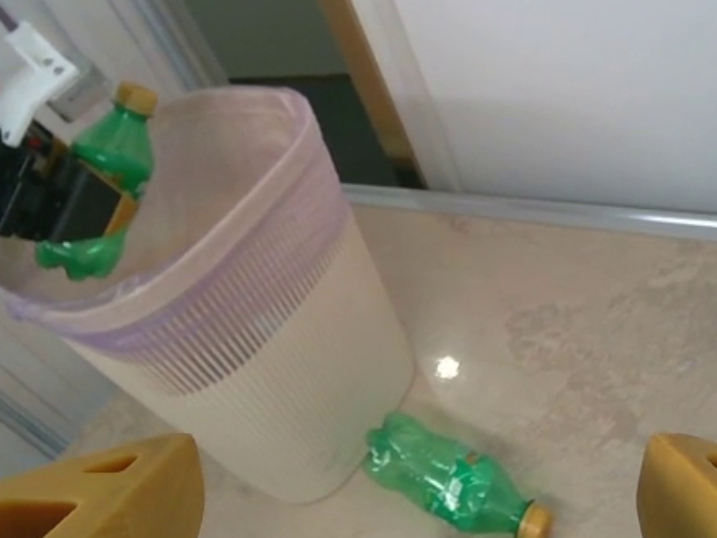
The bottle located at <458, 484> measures 5.5 centimeters across.
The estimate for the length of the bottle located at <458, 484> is 16.2 centimeters.
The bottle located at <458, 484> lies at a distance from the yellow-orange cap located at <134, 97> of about 38.8 centimeters.
